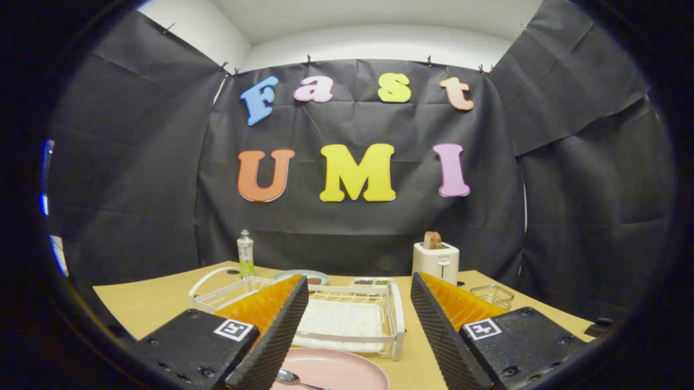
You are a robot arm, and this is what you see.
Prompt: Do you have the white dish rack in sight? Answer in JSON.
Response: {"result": true}

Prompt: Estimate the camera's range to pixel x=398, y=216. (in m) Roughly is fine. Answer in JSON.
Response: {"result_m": 0.94}

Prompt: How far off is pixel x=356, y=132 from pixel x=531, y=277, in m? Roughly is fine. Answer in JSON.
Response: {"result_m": 1.29}

